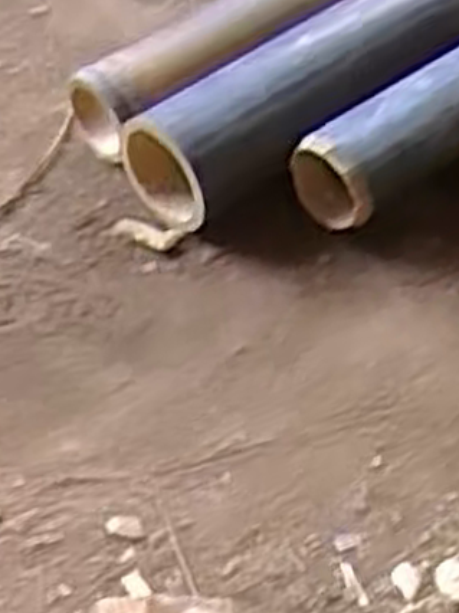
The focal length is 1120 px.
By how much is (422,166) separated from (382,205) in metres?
0.038

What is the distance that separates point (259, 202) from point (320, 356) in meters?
0.106

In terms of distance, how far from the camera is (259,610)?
0.533m

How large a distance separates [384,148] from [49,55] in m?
0.256

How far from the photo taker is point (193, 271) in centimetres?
66.4

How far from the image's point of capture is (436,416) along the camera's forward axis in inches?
23.87

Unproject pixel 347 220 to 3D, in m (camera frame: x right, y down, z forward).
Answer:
(0.072, -0.052, 0.673)

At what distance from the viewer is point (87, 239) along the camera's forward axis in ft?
2.221

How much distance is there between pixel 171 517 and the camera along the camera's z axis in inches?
22.24

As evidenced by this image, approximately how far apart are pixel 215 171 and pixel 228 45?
9.4 cm

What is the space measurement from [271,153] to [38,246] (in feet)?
0.486

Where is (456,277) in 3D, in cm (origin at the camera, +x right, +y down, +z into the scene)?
(14.0, -1.8, 67.7)

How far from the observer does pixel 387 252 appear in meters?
0.683

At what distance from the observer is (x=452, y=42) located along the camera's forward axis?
0.722 meters

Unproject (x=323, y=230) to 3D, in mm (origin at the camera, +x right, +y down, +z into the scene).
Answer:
(57, -46, 679)

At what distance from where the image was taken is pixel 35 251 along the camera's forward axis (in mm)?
670

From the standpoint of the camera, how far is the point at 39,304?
0.648 meters

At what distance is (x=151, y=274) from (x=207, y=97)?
0.360 feet
